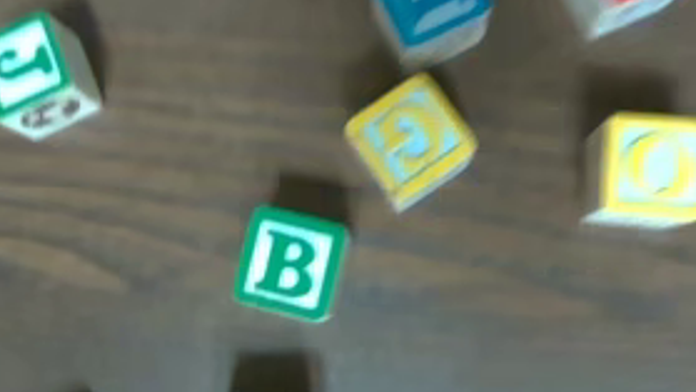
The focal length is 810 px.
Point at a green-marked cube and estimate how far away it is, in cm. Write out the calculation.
Pixel: (293, 255)
Endpoints: (278, 311), (304, 214)
Apparent size = √((304 − 278)² + (311 − 214)²) = 100 px
Physical size ≈ 3.0 cm
Distance = focal length × physical size ÷ apparent size = 810 × 3.0 ÷ 100 = 24.3 cm
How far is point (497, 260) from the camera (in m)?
0.271
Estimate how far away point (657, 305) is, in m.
0.261
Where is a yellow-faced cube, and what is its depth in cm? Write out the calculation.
Pixel: (410, 136)
Endpoints: (370, 169), (455, 111)
Apparent size = √((455 − 370)² + (169 − 111)²) = 103 px
Physical size ≈ 3.2 cm
Distance = focal length × physical size ÷ apparent size = 810 × 3.2 ÷ 103 = 25.2 cm
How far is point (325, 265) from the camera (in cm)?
24.8
